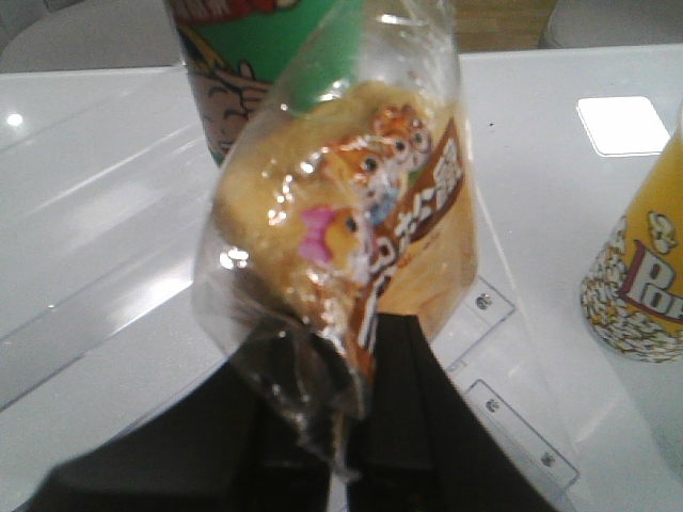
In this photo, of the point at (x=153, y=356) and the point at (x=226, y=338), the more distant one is the point at (x=153, y=356).
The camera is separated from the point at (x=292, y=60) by 18.4cm.
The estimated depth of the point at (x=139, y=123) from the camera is 52.3cm.
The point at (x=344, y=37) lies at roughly 19.2cm from the camera.
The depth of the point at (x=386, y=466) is 7.2cm.
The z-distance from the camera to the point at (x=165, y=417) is 7.8cm.
